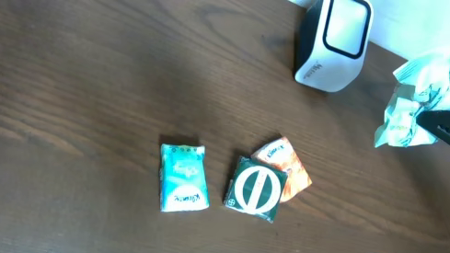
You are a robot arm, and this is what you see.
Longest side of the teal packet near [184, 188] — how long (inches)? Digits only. 2.9
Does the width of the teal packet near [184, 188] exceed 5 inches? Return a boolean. false
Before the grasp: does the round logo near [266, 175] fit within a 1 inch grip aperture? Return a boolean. false
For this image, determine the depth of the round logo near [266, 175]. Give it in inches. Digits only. 14.2
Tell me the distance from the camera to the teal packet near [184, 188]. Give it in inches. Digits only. 13.0
